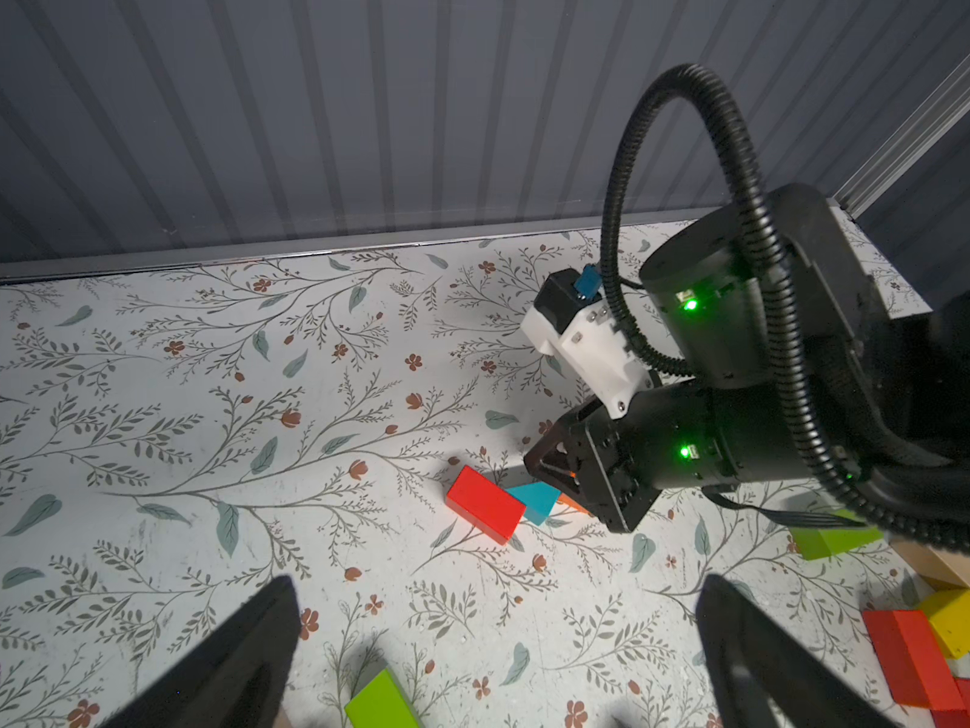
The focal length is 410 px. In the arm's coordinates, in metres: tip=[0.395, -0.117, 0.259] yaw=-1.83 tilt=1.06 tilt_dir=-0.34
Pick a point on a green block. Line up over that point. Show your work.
Green block: at (376, 696)
Going straight down, the gripper lands at: (444, 634)
Error right in the image ≈ -0.041 m
Error up in the image ≈ -0.032 m
Image right, in the arm's axes = (cos(yaw), sin(yaw)) = (cos(-1.83), sin(-1.83)) = (-0.256, -0.967)
Image up, in the arm's axes = (-sin(yaw), cos(yaw)) = (0.967, -0.256)
Move = error right × image right + error up × image up = -0.041 × (-0.256, -0.967) + (-0.032) × (0.967, -0.256) = (-0.020, 0.048) m
New position = tip + move = (0.395, -0.117) + (-0.020, 0.048) = (0.375, -0.069) m
Length of the move = √((-0.020)² + 0.048²) = 0.052 m
Lined up to begin with (within 0.02 m)? 0.052 ≥ 0.02, so no
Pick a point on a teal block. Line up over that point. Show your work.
Teal block: at (538, 496)
Going straight down, the gripper lands at: (444, 634)
Error right in the image ≈ 0.067 m
Error up in the image ≈ 0.087 m
Image right, in the arm's axes = (cos(yaw), sin(yaw)) = (cos(-1.83), sin(-1.83)) = (-0.256, -0.967)
Image up, in the arm's axes = (-sin(yaw), cos(yaw)) = (0.967, -0.256)
Move = error right × image right + error up × image up = 0.067 × (-0.256, -0.967) + 0.087 × (0.967, -0.256) = (0.067, -0.087) m
New position = tip + move = (0.395, -0.117) + (0.067, -0.087) = (0.462, -0.204) m
Length of the move = √(0.067² + (-0.087)²) = 0.110 m
Lined up to begin with (within 0.02 m)? 0.110 ≥ 0.02, so no
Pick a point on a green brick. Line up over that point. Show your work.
Green brick: at (821, 542)
Going straight down, the gripper lands at: (444, 634)
Error right in the image ≈ 0.317 m
Error up in the image ≈ 0.063 m
Image right, in the arm's axes = (cos(yaw), sin(yaw)) = (cos(-1.83), sin(-1.83)) = (-0.256, -0.967)
Image up, in the arm's axes = (-sin(yaw), cos(yaw)) = (0.967, -0.256)
Move = error right × image right + error up × image up = 0.317 × (-0.256, -0.967) + 0.063 × (0.967, -0.256) = (-0.020, -0.323) m
New position = tip + move = (0.395, -0.117) + (-0.020, -0.323) = (0.375, -0.440) m
Length of the move = √((-0.020)² + (-0.323)²) = 0.324 m
Lined up to begin with (within 0.02 m)? 0.324 ≥ 0.02, so no
